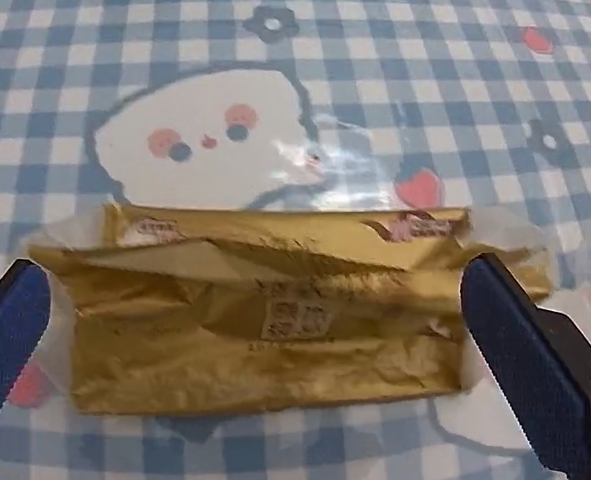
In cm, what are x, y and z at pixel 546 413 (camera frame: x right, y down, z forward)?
(4.4, 3.3, 8.0)

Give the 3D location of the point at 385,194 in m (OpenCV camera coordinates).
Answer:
(0.040, -0.020, 0.228)

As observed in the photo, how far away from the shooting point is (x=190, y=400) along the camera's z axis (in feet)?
0.593

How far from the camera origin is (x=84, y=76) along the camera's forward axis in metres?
0.233

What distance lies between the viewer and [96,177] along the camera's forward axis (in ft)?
0.703

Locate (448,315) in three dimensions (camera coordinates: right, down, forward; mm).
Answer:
(59, 31, 194)

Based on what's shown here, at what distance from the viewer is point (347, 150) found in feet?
0.769

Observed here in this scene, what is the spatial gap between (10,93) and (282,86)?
14.0cm

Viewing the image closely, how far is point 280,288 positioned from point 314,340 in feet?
0.108

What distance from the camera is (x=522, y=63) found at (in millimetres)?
271

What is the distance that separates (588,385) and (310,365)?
0.126 metres

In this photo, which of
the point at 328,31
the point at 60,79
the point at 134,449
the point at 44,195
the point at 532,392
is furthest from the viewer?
the point at 328,31

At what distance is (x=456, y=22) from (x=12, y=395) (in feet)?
0.981

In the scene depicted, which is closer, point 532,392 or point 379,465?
point 532,392

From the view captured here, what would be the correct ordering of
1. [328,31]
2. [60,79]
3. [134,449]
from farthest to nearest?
[328,31] > [60,79] > [134,449]

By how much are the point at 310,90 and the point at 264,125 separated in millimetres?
31

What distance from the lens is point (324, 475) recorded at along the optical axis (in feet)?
0.597

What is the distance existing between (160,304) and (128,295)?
0.038 ft

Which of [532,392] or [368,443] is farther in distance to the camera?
[368,443]

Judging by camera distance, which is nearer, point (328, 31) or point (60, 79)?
point (60, 79)

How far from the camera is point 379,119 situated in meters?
0.243

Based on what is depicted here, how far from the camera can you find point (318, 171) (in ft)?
0.751

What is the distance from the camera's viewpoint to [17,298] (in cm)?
9.5
